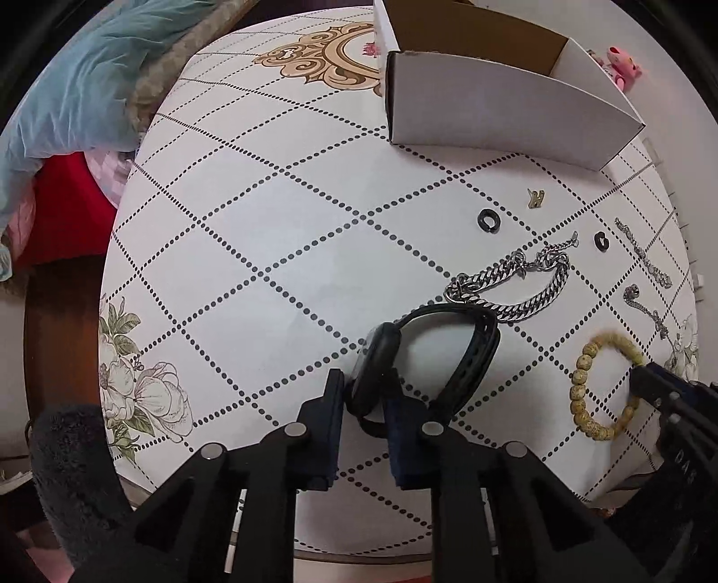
Prompt: Pixel <283, 78> is how far from the camera (inches)? Number only.
Response: 7.0

Prompt: Tell me how far into the scene pixel <289, 391> sits, measured from the camera. (Unit: inches) Number only.
Response: 5.2

Prompt: Could you estimate how far pixel <272, 134> is from the camera (inches)? Number only.
Response: 6.4

Prompt: Work out how far pixel <587, 217> is from the camera's viewpoint. (Unit: inches) Number only.
Response: 5.4

Prompt: Give the depth of pixel <254, 431> relative to the camera. (Unit: inches) Number only.
Response: 5.1

